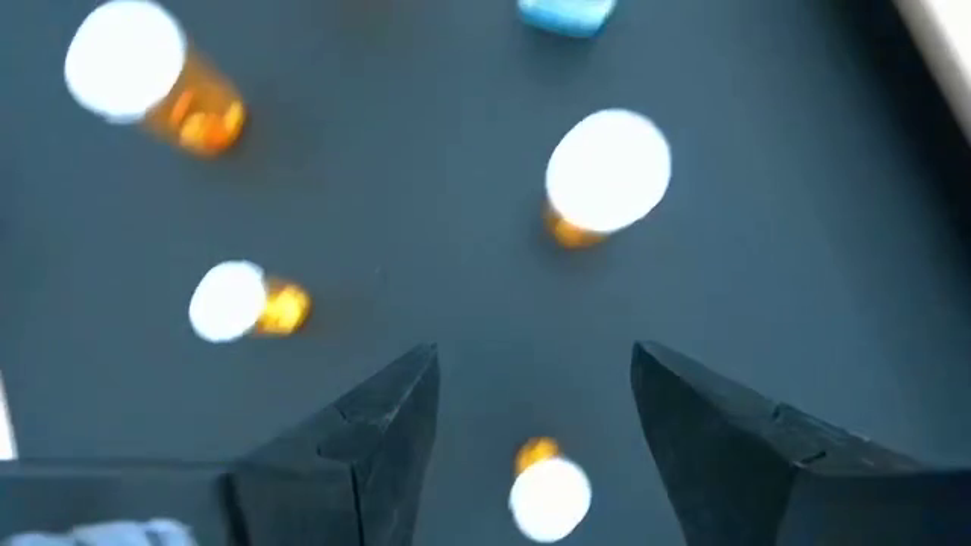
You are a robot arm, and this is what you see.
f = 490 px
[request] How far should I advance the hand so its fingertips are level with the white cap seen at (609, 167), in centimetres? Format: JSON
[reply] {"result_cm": 10.5}
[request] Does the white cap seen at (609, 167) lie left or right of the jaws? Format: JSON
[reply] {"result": "right"}
